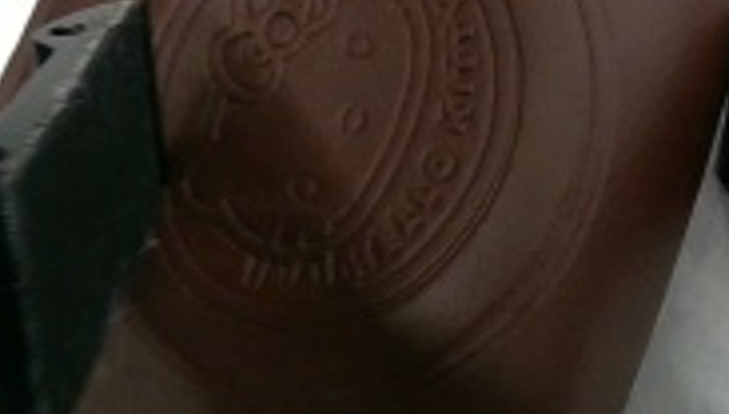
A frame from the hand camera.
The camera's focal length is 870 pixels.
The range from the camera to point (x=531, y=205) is 89 millimeters.
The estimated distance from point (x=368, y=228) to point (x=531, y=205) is 18 millimeters.
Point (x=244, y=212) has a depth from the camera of 101 millimeters.
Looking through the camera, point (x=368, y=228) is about 95 millimeters away.
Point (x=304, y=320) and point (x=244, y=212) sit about 14 millimeters from each other.
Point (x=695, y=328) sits 101 millimeters from the camera.
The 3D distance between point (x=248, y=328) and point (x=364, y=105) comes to 28 millimeters.
